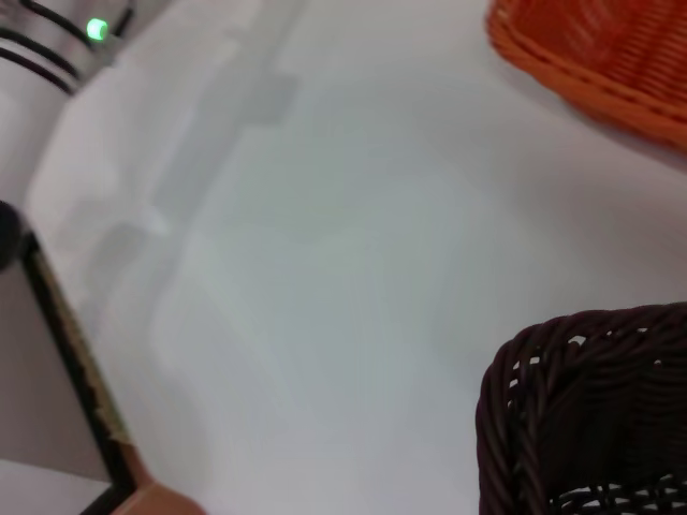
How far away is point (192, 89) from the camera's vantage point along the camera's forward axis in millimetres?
617

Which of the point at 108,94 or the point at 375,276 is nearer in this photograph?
the point at 375,276

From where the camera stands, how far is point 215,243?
0.517m

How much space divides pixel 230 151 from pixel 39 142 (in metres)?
0.227

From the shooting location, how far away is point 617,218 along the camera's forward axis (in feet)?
1.255

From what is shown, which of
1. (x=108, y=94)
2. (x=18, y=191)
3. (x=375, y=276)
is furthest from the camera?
(x=108, y=94)

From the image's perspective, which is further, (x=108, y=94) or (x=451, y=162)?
(x=108, y=94)

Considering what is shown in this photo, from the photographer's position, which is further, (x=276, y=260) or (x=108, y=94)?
(x=108, y=94)

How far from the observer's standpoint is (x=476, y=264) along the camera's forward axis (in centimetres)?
40.9

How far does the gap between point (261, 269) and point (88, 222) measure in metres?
0.213

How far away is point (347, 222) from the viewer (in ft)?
1.537

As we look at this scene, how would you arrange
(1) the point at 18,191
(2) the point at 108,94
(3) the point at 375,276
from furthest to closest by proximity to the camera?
1. (2) the point at 108,94
2. (3) the point at 375,276
3. (1) the point at 18,191

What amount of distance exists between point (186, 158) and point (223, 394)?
0.750 feet

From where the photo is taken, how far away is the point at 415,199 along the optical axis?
45.2 centimetres

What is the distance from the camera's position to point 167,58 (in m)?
0.657

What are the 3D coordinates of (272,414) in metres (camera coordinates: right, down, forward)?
(-0.052, 0.102, 0.428)

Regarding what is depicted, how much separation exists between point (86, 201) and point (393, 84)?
31.1cm

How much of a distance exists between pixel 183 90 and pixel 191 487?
37.0 cm

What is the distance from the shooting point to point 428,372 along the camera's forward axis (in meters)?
0.392

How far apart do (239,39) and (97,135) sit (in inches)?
6.79

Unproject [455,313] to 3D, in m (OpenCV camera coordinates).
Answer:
(0.065, 0.034, 0.401)

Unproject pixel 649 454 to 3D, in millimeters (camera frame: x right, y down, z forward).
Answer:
(133, 87, 293)

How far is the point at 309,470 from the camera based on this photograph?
0.400 metres
